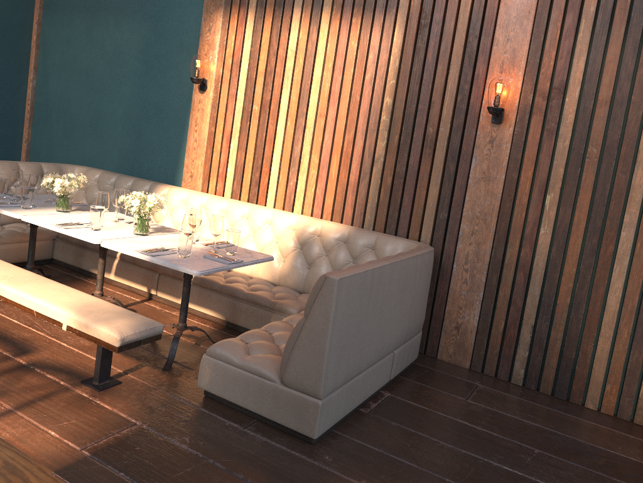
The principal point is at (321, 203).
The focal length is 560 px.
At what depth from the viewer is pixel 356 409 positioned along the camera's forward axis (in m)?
3.17

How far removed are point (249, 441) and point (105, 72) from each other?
4.61 meters

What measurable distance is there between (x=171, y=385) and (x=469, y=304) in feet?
7.11

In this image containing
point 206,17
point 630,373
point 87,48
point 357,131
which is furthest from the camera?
point 87,48

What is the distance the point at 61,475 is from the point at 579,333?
10.3 ft

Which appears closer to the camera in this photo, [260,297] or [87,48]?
[260,297]

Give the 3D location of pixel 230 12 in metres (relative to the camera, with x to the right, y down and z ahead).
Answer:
(-0.84, -1.74, 5.08)

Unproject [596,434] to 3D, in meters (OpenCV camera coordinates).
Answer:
(1.65, 1.38, 3.32)

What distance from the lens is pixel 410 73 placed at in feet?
14.0

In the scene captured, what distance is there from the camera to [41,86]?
21.4 ft

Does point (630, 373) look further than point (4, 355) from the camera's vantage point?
Yes

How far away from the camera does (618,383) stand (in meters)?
3.60

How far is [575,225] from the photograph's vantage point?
3.70 m

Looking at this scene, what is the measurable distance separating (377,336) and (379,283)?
335mm

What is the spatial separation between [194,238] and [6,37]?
418 centimetres

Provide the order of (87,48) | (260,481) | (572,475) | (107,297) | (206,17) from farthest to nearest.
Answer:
(87,48)
(206,17)
(107,297)
(572,475)
(260,481)

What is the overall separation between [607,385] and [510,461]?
1.18m

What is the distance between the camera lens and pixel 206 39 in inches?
206

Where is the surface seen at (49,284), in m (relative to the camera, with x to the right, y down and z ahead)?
(-1.63, 0.48, 3.33)

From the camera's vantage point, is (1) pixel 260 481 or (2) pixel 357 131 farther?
(2) pixel 357 131

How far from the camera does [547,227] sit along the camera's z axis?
379 cm

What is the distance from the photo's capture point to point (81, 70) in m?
6.16

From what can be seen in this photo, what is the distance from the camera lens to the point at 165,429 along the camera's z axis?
8.80ft
